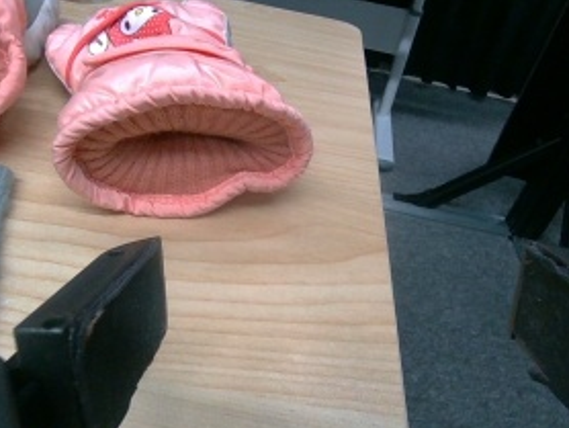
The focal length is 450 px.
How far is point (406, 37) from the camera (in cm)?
148.5
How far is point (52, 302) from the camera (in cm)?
6.9
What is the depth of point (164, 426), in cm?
11.9
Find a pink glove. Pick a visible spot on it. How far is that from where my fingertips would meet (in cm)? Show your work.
Where the fingertips would meet: pixel (328, 277), depth ≈ 11.2 cm
Pink glove: pixel (181, 136), depth ≈ 17.6 cm
Ahead = object depth - fingertip depth = 17.6 - 11.2 = 6.4 cm
Right of the fingertips ≈ -5.3 cm
Down from the fingertips ≈ -5.1 cm
Total distance = √(ahead² + right² + down²) = √(6.4² + (-5.3)² + (-5.1)²) = 9.7 cm
